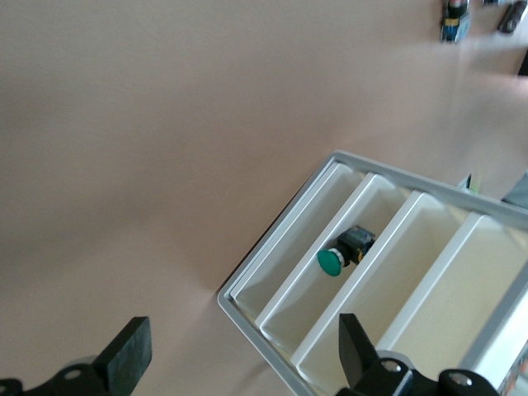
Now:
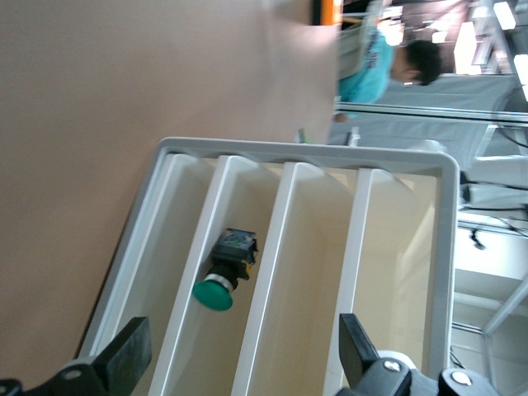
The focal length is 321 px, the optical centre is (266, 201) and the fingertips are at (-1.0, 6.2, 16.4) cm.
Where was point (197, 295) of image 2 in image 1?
[319, 258]
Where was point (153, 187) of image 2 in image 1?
[316, 182]
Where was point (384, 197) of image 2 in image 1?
[485, 241]
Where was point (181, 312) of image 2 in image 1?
[303, 265]
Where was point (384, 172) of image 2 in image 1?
[493, 221]
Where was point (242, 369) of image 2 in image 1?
[321, 321]
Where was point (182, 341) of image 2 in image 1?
[297, 285]
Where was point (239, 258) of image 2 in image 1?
[356, 247]
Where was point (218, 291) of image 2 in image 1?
[334, 261]
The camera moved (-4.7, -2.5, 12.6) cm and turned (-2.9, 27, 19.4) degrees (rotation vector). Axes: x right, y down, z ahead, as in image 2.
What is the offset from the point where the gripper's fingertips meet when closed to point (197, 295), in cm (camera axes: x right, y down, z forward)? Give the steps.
In image 1: (319, 258)
Lens distortion: small
With the camera's turn undone = (319, 258) rotated by (2.9, -27, -19.4) degrees = (181, 247)
Parallax in y = 247 − 295 = -48 px
Pixels from centre = 247 − 201 = 46 px
Depth = (focal length × move down − pixels from centre × move ahead) / parallax = (321 × (-2.5) − 46 × 12.6) / (-48) = (-802.5 − 579.6) / (-48) = -1382.1 / (-48) = 28.8 cm
Right of the camera = (x − centre x) × depth / focal length = (197 − 266) × 28.8 / 321 = -6.2 cm
Down from the camera = (y − centre y) × depth / focal length = (295 − 201) × 28.8 / 321 = 8.4 cm
From the fingertips = (right, down, depth) − fingertips = (-6.2, 8.4, 28.8) − (-1.0, 6.2, 16.4) = (-5.2, 2.2, 12.4) cm
If I closed now, would that point be between the fingertips? no
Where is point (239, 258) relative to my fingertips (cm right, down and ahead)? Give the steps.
In image 1: (356, 247)
Lens distortion: small
With the camera's turn undone = (356, 247) rotated by (2.9, -27, -19.4) degrees = (212, 223)
Parallax in y = 223 − 258 = -35 px
Pixels from centre = 223 − 201 = 22 px
Depth = (focal length × move down − pixels from centre × move ahead) / parallax = (321 × (-2.5) − 22 × 12.6) / (-35) = (-802.5 − 277.2) / (-35) = -1079.7 / (-35) = 30.8 cm
Right of the camera = (x − centre x) × depth / focal length = (239 − 266) × 30.8 / 321 = -2.6 cm
Down from the camera = (y − centre y) × depth / focal length = (258 − 201) × 30.8 / 321 = 5.5 cm
From the fingertips = (right, down, depth) − fingertips = (-2.6, 5.5, 30.8) − (-1.0, 6.2, 16.4) = (-1.6, -0.7, 14.4) cm
If I closed now, would that point be between the fingertips? no
